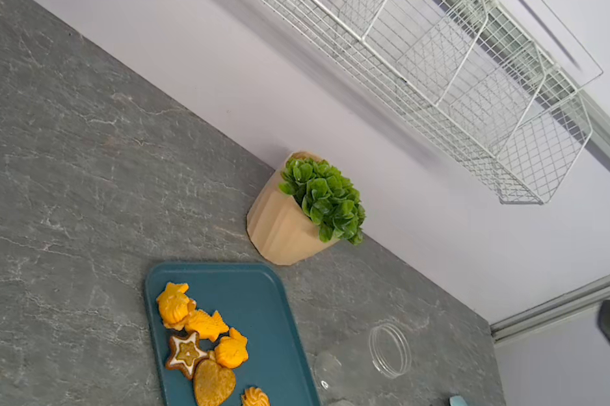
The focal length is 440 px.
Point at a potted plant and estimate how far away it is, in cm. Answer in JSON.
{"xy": [305, 214], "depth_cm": 55.9}
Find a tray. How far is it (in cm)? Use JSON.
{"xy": [240, 290], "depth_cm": 60.6}
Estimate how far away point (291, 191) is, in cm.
56.9
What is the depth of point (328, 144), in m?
0.747
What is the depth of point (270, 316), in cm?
61.5
